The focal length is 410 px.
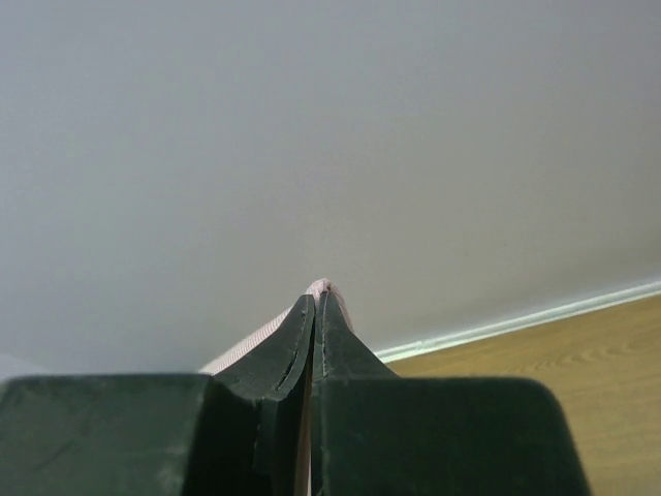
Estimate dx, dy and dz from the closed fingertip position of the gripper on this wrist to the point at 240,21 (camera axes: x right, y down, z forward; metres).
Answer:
(-0.065, -0.194, 0.158)

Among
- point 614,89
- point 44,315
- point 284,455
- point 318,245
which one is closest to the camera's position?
point 284,455

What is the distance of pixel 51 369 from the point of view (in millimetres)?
769

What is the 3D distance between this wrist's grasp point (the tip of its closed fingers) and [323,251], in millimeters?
356

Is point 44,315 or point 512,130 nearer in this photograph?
point 512,130

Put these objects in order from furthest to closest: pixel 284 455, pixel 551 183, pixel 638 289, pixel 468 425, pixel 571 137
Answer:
1. pixel 638 289
2. pixel 551 183
3. pixel 571 137
4. pixel 284 455
5. pixel 468 425

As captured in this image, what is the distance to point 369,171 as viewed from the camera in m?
0.411

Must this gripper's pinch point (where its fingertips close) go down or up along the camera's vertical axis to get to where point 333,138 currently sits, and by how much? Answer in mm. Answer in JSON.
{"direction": "up", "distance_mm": 124}

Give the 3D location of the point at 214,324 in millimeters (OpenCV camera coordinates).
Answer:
(-185, 116, 640)

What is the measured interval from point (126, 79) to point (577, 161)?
1.388 ft

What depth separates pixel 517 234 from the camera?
47.4 centimetres

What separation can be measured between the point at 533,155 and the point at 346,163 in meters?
0.181

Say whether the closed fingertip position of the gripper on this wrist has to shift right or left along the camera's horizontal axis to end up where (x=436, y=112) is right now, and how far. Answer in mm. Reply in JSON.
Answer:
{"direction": "right", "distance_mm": 97}

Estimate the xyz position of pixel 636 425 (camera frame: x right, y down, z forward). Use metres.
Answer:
(0.348, 0.199, 0.462)

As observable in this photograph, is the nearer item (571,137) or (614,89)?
(614,89)

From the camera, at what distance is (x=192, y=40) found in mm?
319

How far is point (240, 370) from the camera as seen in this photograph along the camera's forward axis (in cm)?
8.0

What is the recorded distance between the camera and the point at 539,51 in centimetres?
31.8

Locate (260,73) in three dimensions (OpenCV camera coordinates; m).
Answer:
(-0.060, -0.147, 0.338)

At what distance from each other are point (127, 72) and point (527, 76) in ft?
1.094

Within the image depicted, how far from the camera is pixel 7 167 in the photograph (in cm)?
41.6

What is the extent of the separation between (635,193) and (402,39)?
0.306 m

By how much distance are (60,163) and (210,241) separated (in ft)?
0.562

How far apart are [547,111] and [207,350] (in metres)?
0.615

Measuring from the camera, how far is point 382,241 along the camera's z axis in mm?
488

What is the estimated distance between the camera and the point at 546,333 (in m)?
0.575

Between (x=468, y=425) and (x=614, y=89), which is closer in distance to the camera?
(x=468, y=425)
